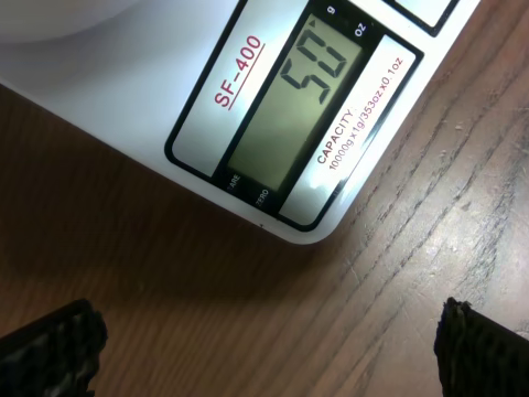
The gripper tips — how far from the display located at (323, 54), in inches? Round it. 3 in
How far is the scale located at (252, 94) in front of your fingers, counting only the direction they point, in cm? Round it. 4 cm
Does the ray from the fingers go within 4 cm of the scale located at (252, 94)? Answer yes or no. No
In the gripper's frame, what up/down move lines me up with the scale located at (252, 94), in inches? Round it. 2 in up
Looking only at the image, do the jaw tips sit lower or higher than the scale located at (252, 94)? Lower
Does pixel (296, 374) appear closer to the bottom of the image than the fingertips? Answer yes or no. Yes
